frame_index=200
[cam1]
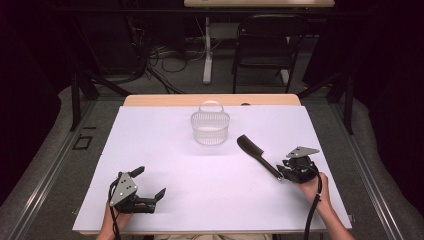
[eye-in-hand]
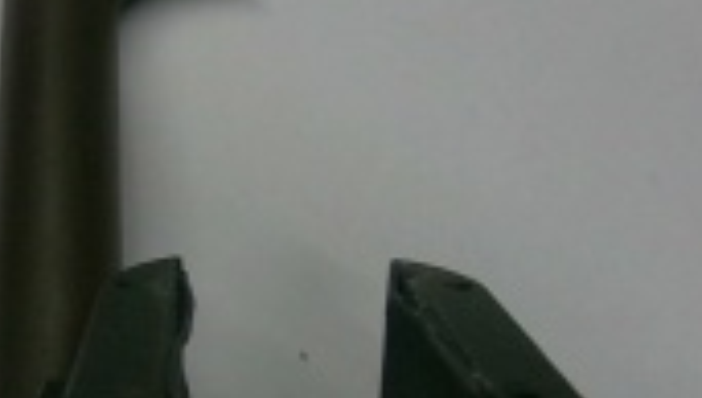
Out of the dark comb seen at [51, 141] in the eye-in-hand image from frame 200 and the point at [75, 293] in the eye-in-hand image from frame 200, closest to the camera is the point at [75, 293] in the eye-in-hand image from frame 200.
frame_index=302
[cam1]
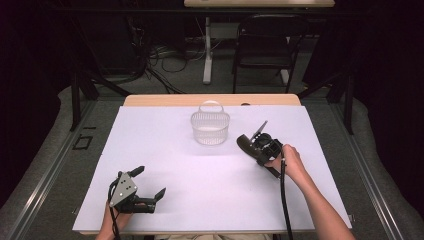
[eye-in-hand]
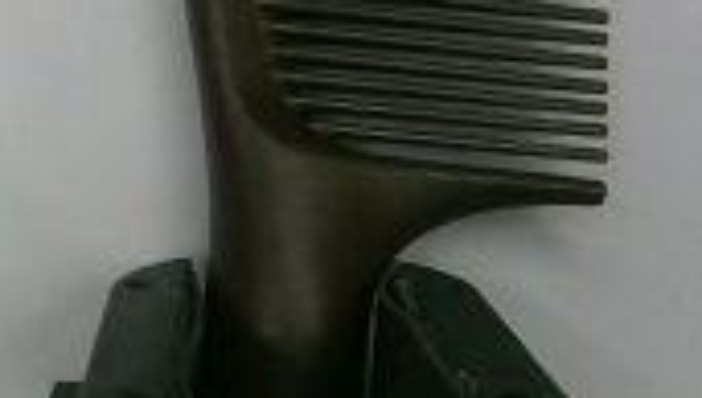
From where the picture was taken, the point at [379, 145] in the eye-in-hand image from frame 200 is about 156 mm away.
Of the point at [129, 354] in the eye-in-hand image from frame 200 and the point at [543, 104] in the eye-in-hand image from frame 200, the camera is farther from the point at [543, 104] in the eye-in-hand image from frame 200.
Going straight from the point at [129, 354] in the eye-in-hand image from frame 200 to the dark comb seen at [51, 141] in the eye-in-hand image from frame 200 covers 61 mm.
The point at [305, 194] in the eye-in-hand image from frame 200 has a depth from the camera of 147 mm.
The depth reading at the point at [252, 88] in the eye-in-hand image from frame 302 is 84 mm.
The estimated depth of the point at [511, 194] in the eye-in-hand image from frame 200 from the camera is 156 mm.
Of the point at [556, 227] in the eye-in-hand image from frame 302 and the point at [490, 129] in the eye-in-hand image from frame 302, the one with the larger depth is the point at [556, 227] in the eye-in-hand image from frame 302.
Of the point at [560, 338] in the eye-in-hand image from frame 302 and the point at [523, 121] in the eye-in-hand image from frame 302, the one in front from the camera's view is the point at [523, 121] in the eye-in-hand image from frame 302.
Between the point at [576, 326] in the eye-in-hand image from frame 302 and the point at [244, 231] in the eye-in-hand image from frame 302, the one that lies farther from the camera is the point at [576, 326] in the eye-in-hand image from frame 302.
